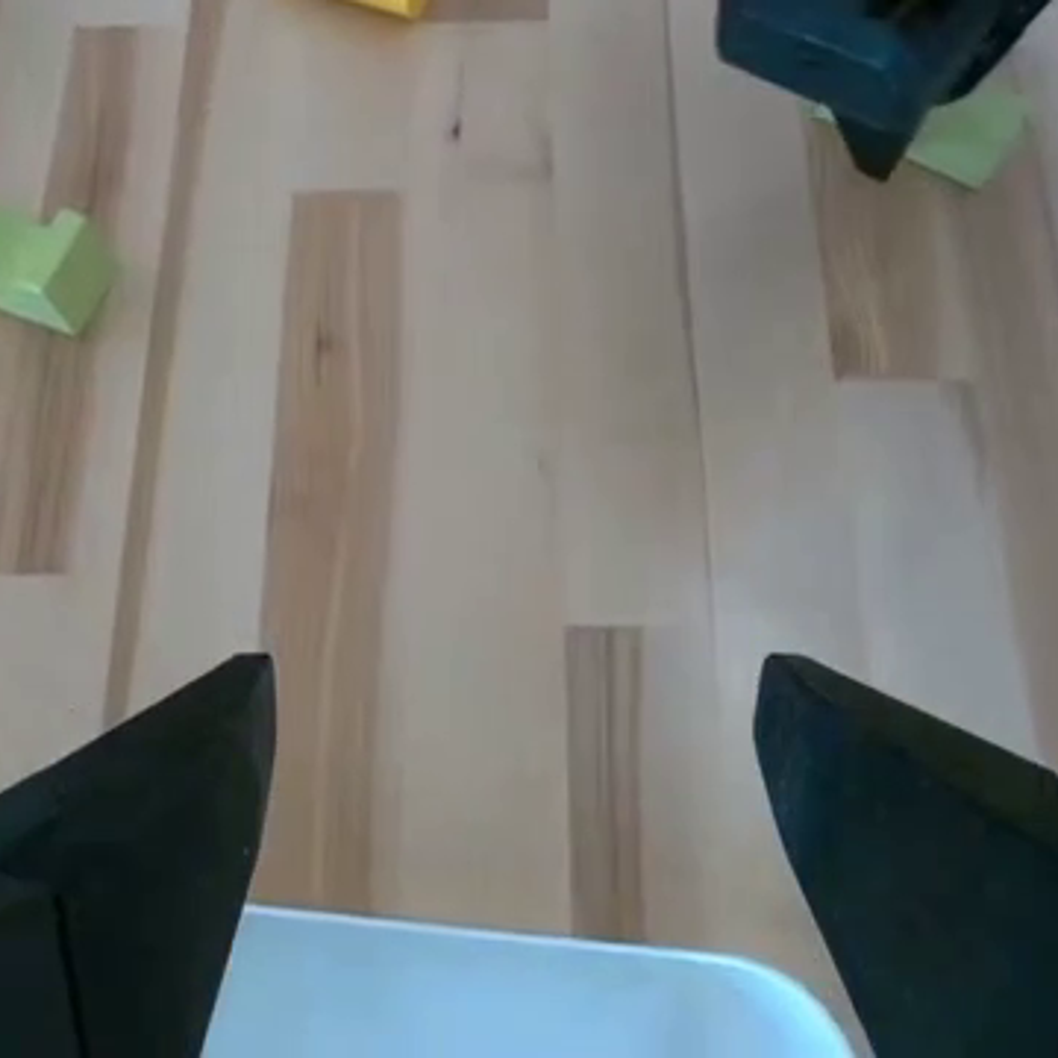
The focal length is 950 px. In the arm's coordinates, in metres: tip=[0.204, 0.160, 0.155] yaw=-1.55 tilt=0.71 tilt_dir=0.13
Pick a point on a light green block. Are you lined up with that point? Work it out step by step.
Light green block: at (971, 130)
Where the gripper would land if lowered vertically: (530, 806)
Gap right in the picture ≈ 0.159 m
Gap up in the picture ≈ 0.225 m
Picture right, in the arm's axes = (cos(yaw), sin(yaw)) = (cos(-1.55), sin(-1.55)) = (0.021, -1.000)
Picture up, in the arm's axes = (-sin(yaw), cos(yaw)) = (1.000, 0.021)
Move = gap right * picture right + gap up * picture up = 0.159 * (0.021, -1.000) + 0.225 * (1.000, 0.021) = (0.228, -0.154) m
Target = tip + move = (0.204, 0.160) + (0.228, -0.154) = (0.432, 0.006) m
Length of the move = sqrt(0.228^2 + (-0.154)^2) = 0.275 m
Lined up (within 0.02 m)? 0.275 >= 0.02, so no
